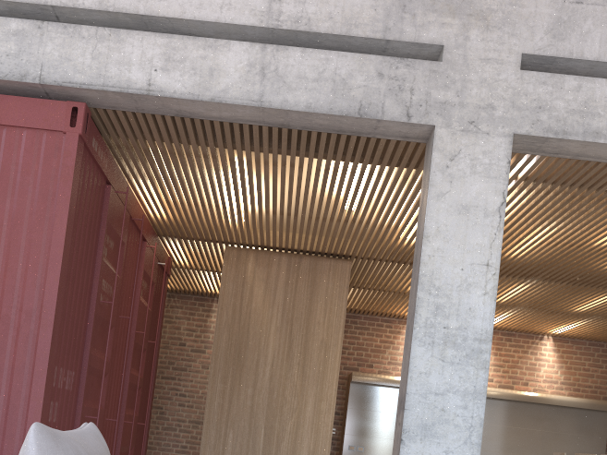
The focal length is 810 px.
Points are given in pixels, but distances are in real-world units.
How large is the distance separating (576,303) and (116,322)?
6166 millimetres

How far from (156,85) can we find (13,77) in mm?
990

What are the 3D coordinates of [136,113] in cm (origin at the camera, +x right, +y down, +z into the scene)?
(-122, -81, 613)

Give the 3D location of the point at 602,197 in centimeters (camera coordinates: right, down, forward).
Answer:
(239, -21, 683)

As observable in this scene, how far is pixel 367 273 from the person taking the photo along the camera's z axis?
34.6 feet

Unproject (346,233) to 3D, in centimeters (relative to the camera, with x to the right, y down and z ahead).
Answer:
(46, 7, 876)

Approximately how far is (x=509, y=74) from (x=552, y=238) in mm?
2691

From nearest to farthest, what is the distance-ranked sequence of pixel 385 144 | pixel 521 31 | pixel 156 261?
pixel 521 31 → pixel 385 144 → pixel 156 261

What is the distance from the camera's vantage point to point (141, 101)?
5.90 metres

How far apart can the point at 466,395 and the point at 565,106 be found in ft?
6.78

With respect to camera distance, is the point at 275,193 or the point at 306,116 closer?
the point at 306,116

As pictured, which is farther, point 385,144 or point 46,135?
point 385,144

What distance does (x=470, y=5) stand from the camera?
6.01 metres

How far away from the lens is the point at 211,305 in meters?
13.3

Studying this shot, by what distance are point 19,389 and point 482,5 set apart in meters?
4.10

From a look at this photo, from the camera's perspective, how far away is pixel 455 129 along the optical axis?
19.0ft

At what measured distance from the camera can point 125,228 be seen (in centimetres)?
749

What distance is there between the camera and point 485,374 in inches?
211

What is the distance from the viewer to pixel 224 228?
9.10 meters

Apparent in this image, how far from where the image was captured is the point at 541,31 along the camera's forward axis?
5974mm

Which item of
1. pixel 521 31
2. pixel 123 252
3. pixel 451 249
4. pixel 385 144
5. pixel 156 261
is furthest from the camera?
pixel 156 261

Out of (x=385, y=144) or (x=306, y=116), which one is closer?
(x=306, y=116)

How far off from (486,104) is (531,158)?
63cm
